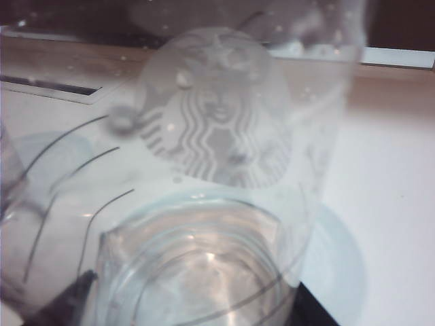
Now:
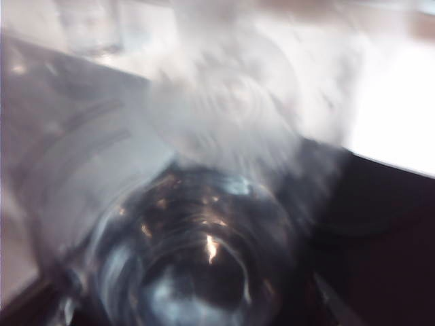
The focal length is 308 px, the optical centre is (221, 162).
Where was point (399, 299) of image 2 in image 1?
out of view
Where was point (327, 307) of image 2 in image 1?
on the gripper
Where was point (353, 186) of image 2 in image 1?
out of view
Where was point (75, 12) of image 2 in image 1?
out of view
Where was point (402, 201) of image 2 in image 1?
out of view
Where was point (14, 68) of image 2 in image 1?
out of view
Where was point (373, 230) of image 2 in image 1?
out of view
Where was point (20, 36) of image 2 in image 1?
out of view
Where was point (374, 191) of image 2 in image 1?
out of view
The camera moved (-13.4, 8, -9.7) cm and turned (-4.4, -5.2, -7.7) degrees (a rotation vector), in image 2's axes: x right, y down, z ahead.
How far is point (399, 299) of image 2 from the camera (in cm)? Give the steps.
In image 1: out of view, so can't triangulate
Estimated depth ≈ 13.2 cm
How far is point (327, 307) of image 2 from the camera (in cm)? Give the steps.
In image 1: it moves with the camera, so can't triangulate
Estimated depth ≈ 8.2 cm
